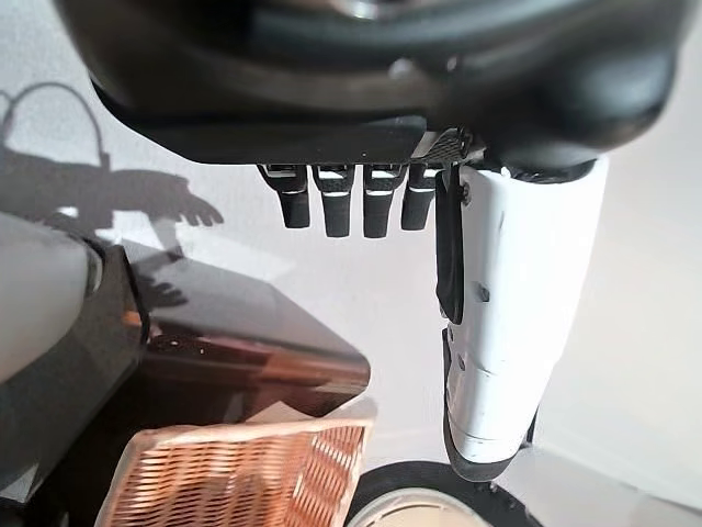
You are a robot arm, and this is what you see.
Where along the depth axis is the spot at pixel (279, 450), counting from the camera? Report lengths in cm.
approximately 41.0 cm
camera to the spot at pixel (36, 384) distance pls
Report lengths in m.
approximately 0.515 m
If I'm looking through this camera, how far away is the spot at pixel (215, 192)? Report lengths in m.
approximately 0.650 m
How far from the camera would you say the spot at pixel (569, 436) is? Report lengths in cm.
approximately 172.5 cm
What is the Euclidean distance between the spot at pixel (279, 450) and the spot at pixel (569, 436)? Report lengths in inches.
approximately 72.3 in
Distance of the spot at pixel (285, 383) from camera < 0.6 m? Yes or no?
yes
